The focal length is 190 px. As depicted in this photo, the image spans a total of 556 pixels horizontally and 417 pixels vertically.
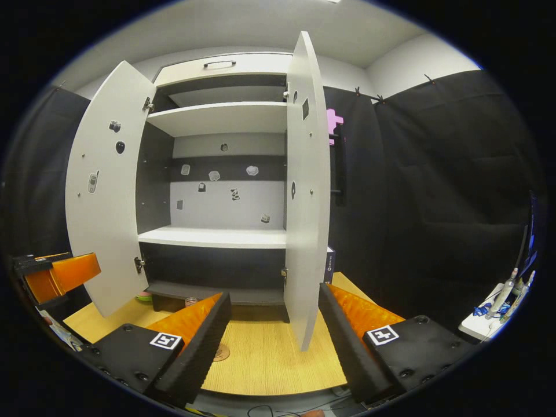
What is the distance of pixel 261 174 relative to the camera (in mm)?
808

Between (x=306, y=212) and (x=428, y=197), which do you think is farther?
(x=428, y=197)

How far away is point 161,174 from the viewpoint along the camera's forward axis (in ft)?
2.12

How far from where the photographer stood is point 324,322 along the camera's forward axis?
53.9 cm

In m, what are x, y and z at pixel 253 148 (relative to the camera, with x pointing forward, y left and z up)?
(0.790, 0.106, 0.307)

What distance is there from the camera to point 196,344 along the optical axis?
62mm

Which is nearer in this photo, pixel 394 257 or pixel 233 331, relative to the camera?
pixel 233 331

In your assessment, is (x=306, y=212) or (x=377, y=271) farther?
(x=377, y=271)

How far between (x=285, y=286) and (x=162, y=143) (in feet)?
2.53

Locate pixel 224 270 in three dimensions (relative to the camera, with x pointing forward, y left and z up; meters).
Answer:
(0.749, 0.234, -0.308)

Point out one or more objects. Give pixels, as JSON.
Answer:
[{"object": "dark box", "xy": [329, 263]}, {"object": "white side table", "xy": [474, 325]}]

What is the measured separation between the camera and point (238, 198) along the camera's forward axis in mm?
804

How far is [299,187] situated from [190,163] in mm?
604

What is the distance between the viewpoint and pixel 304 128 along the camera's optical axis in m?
0.32

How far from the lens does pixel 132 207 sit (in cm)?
43.3

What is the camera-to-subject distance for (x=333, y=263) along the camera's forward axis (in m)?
0.64

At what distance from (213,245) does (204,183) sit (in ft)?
1.33

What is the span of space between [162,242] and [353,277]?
1086 millimetres
